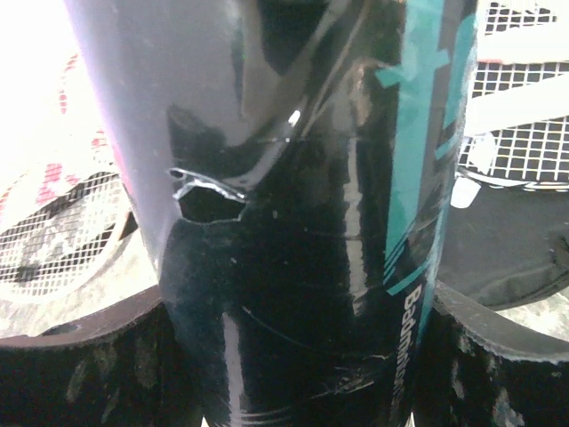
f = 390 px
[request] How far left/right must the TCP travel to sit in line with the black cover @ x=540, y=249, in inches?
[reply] 5.8 inches right.
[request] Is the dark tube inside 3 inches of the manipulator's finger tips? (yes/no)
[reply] no
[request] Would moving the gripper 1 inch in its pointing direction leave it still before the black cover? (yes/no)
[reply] yes
